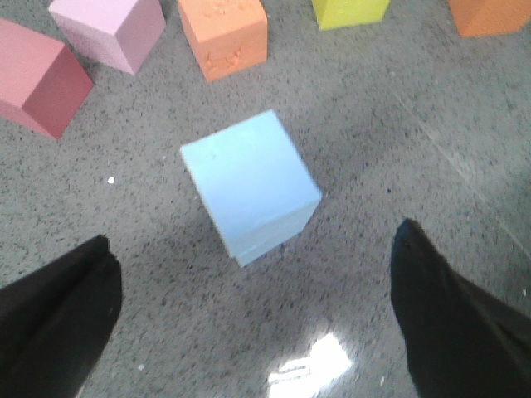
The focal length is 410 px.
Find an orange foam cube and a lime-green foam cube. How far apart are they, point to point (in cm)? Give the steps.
Orange foam cube: pixel (226, 31), depth ≈ 31.8 cm
Lime-green foam cube: pixel (343, 16), depth ≈ 38.3 cm
Offset in the image plane ≈ 11.0 cm
Depth offset = 38.3 − 31.8 = 6.5 cm
Distance = √(offset in the image plane² + depth offset²) = √(11.0² + 6.5²) = 12.8 cm
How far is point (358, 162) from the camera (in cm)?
35.3
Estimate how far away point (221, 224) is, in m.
0.213
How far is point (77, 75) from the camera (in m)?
0.341
